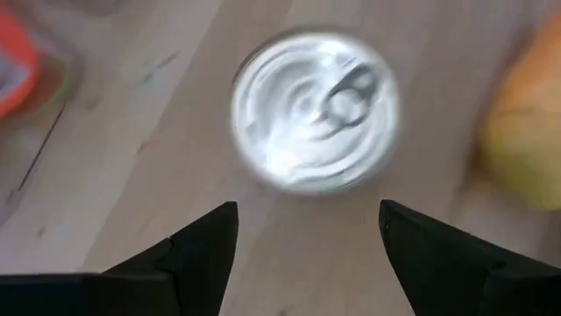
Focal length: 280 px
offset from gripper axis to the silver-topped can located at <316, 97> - 1 centimeter right / 4 centimeters up
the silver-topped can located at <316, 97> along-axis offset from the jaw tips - 5 centimeters
